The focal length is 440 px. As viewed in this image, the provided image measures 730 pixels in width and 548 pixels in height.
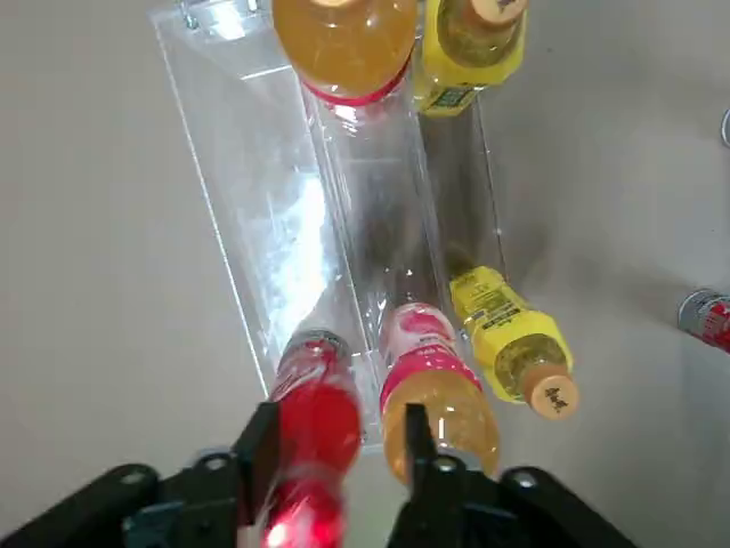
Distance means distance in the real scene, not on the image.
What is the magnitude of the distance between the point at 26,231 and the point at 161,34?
33.4 cm

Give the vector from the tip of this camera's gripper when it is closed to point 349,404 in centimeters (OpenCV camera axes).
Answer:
(0.1, -0.2, 1.6)

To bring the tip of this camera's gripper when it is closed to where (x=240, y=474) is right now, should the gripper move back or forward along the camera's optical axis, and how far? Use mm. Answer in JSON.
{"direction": "back", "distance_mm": 47}

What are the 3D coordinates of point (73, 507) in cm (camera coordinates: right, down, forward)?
(-6.1, 4.7, 9.1)

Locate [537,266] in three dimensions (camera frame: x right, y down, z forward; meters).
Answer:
(0.180, -0.015, 0.466)

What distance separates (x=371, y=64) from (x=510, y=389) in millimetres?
224

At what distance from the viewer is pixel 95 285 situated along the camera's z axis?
0.485m

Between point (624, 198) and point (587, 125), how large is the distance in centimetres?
8.4

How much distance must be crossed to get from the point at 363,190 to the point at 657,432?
0.437 metres

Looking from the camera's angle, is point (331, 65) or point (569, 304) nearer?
point (331, 65)

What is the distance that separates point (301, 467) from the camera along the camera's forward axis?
0.138 metres

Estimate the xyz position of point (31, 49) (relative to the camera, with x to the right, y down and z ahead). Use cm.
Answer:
(-32.6, -22.4, 42.8)

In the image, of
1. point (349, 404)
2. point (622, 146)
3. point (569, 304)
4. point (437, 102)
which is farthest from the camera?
point (569, 304)

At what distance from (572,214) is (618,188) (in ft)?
0.169

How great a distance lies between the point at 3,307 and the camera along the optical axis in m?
0.494

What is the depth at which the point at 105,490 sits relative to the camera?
0.316 ft

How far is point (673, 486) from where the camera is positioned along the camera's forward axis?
0.524 metres

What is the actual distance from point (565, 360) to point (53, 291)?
1.708 feet

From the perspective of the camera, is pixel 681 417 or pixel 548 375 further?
pixel 681 417

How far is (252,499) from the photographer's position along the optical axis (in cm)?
11.6

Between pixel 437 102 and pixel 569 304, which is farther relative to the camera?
pixel 569 304

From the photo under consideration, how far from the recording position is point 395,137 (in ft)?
1.428

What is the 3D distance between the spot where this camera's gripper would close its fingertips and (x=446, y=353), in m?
0.154

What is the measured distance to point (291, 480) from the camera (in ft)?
0.441

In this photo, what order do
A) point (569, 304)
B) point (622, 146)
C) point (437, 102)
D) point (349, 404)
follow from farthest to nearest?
point (569, 304) → point (622, 146) → point (437, 102) → point (349, 404)

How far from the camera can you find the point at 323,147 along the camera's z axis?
1.442ft

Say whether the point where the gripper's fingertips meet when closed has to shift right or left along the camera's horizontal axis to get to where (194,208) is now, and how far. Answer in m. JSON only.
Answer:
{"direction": "left", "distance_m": 0.172}
